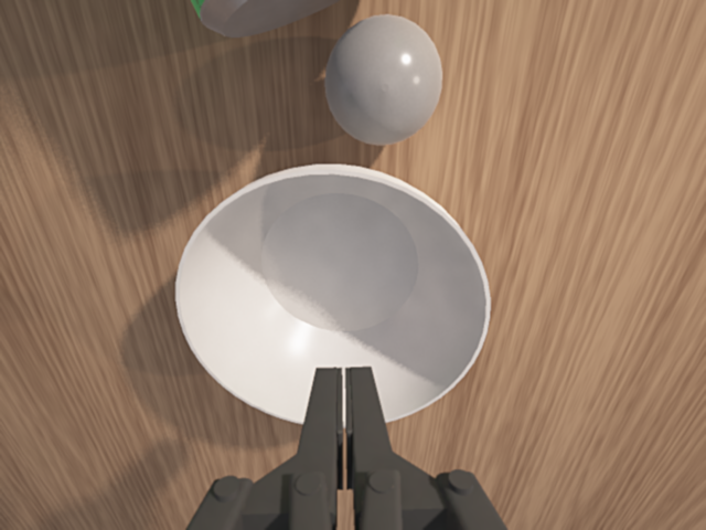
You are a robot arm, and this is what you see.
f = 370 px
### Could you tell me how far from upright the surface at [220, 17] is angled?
24 degrees

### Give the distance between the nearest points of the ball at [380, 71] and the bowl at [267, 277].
1.0cm

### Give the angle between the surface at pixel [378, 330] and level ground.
47 degrees

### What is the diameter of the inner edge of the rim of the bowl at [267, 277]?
12.2cm

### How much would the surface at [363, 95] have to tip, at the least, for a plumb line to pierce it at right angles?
22 degrees

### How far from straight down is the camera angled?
28 degrees

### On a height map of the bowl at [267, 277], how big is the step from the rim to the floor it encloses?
4.6cm

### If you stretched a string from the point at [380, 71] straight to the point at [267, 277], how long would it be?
11.6cm

